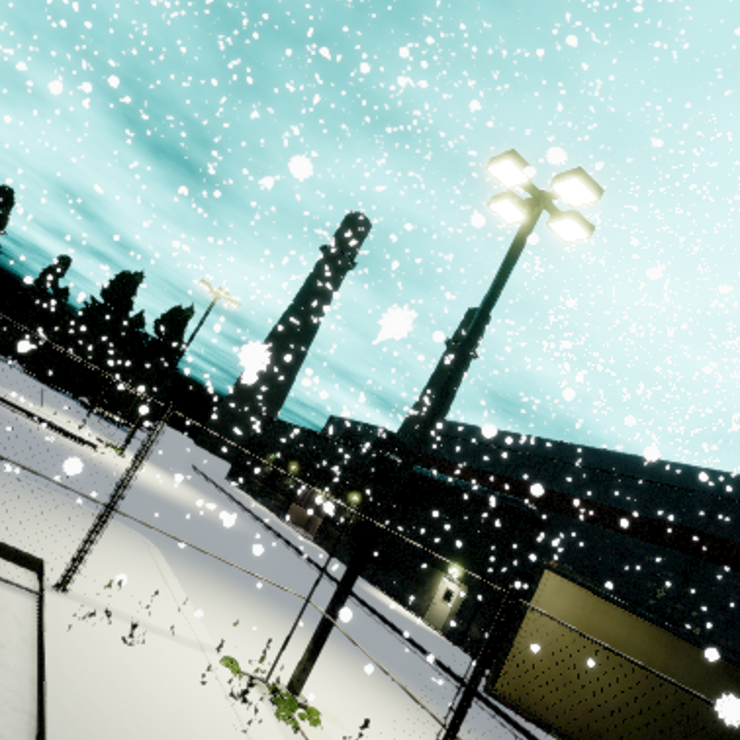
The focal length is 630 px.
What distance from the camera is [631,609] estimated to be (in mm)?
12144

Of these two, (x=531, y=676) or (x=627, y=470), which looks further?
(x=627, y=470)

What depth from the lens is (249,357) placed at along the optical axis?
3407 millimetres

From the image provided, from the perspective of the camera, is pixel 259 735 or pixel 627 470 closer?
pixel 259 735

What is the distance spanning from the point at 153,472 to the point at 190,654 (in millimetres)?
26366

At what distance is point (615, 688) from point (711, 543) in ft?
47.3

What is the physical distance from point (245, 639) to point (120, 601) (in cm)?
364

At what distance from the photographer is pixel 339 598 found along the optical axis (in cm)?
1034

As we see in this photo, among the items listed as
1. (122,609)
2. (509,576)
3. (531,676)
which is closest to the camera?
(122,609)

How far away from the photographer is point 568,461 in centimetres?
3076

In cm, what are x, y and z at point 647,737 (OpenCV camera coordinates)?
(484, 645, 1138)

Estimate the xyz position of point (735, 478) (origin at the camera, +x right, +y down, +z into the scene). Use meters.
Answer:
(13.53, 4.03, 24.02)

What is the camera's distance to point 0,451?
17.1 metres

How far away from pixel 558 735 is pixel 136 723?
8.53 m

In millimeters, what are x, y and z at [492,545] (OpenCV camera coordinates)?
(6036, 8746, 31801)

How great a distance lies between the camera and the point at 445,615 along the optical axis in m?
32.2

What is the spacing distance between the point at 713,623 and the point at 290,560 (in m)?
16.7

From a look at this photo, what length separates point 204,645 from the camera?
9604mm

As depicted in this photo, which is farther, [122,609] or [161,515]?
[161,515]

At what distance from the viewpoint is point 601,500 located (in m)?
28.4

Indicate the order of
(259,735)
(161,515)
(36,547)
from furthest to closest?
(161,515)
(36,547)
(259,735)

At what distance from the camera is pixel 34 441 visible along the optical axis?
21.9 m

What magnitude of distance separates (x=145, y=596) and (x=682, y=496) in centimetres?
2213
